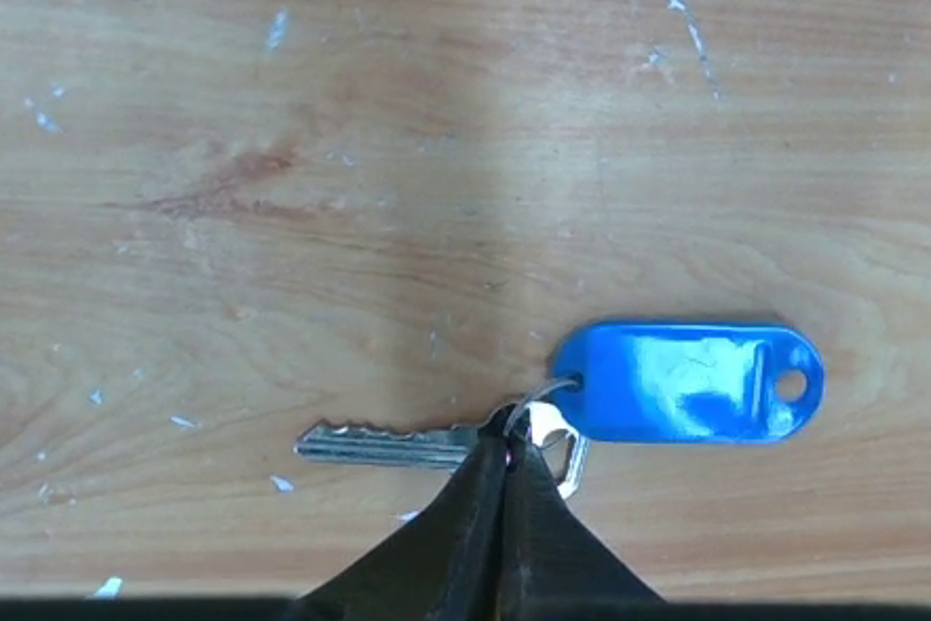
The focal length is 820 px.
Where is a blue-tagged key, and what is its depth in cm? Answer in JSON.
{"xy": [659, 381], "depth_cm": 14.7}
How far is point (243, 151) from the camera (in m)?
0.121
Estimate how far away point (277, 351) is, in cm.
13.8
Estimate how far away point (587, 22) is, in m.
0.119
